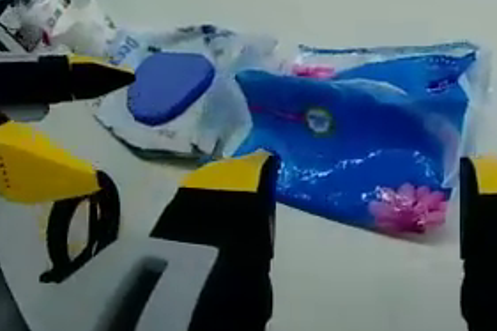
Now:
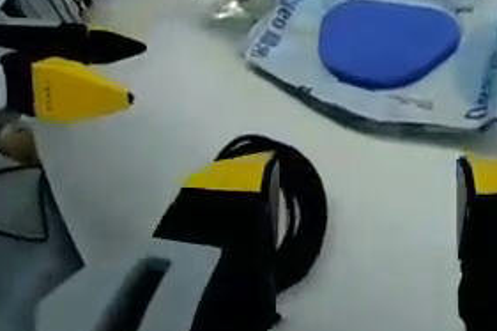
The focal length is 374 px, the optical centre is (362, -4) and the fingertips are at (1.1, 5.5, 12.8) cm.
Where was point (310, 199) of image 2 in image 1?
[113, 216]
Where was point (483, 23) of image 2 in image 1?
[230, 62]
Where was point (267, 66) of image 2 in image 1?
[98, 113]
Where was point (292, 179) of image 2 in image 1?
[108, 200]
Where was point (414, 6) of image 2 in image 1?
[188, 53]
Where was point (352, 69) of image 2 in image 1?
[141, 110]
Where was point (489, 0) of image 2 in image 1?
[236, 41]
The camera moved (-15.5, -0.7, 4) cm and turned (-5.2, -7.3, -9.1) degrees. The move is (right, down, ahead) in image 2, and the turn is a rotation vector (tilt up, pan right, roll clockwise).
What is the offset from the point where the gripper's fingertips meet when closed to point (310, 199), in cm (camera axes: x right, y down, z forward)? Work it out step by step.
Match in image 1: (113, 216)
Lens distortion: too large to triangulate
Depth by eye ≈ 19.4 cm
Right of the camera ≈ -3.0 cm
Down from the camera ≈ 11.8 cm
Offset = (right, down, depth) − fingertips = (-3.0, 11.8, 19.4) − (1.1, 5.5, 12.8) = (-4.1, 6.3, 6.6) cm
Between the fingers? no
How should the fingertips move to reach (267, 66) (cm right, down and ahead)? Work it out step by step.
Match in image 1: (98, 113)
Lens distortion: too large to triangulate
Depth by eye ≈ 27.9 cm
Right of the camera ≈ -7.3 cm
Down from the camera ≈ 5.4 cm
Offset = (right, down, depth) − fingertips = (-7.3, 5.4, 27.9) − (1.1, 5.5, 12.8) = (-8.4, -0.1, 15.1) cm
Between the fingers? no
